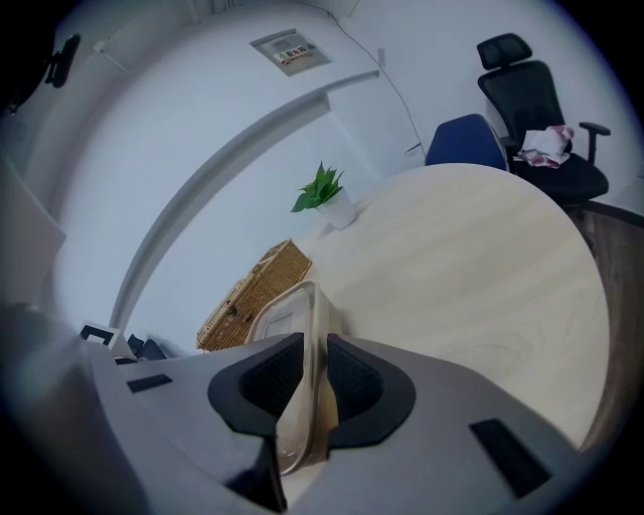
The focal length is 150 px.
> Looking at this photo, would you say the spot at pixel (391, 259) is nearer to the camera than the container @ (287, 314)? Yes or no?
no
> Looking at this photo, would you say the spot at pixel (364, 147) is nearer to the camera than the spot at pixel (426, 322)? Yes or no?
no
> Looking at this photo, would you say the spot at pixel (340, 218) is nearer to the camera than the spot at pixel (430, 264)? Yes or no?
no
